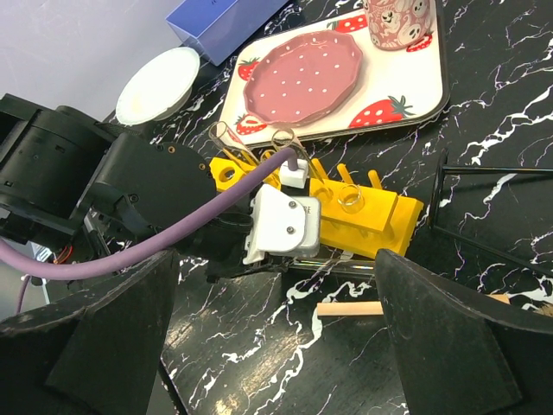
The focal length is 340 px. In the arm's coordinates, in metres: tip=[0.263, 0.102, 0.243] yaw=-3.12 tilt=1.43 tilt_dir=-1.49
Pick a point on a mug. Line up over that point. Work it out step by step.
Mug: pixel (398, 22)
Spot straight below the gripper: (371, 344)
Error right in the picture ≈ 0.108 m
Error up in the picture ≈ 0.393 m
Picture right, in the arm's axes = (cos(yaw), sin(yaw)) = (cos(-3.12), sin(-3.12)) = (-1.000, -0.022)
Picture up, in the arm's axes = (-sin(yaw), cos(yaw)) = (0.022, -1.000)
Move = error right * picture right + error up * picture up = 0.108 * (-1.000, -0.022) + 0.393 * (0.022, -1.000) = (-0.099, -0.395) m
New position = tip + move = (0.263, 0.102) + (-0.099, -0.395) = (0.164, -0.293) m
Distance to move = sqrt((-0.099)^2 + (-0.395)^2) = 0.407 m
Lined up before moving (within 0.02 m)? 0.407 >= 0.02, so no
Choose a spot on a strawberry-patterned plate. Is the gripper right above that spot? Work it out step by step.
Strawberry-patterned plate: pixel (400, 90)
Spot straight below the gripper: (371, 344)
Error right in the picture ≈ 0.090 m
Error up in the picture ≈ 0.318 m
Picture right, in the arm's axes = (cos(yaw), sin(yaw)) = (cos(-3.12), sin(-3.12)) = (-1.000, -0.022)
Picture up, in the arm's axes = (-sin(yaw), cos(yaw)) = (0.022, -1.000)
Move = error right * picture right + error up * picture up = 0.090 * (-1.000, -0.022) + 0.318 * (0.022, -1.000) = (-0.083, -0.320) m
New position = tip + move = (0.263, 0.102) + (-0.083, -0.320) = (0.180, -0.218) m
Distance to move = sqrt((-0.083)^2 + (-0.320)^2) = 0.331 m
Lined up (within 0.02 m)? 0.331 >= 0.02, so no
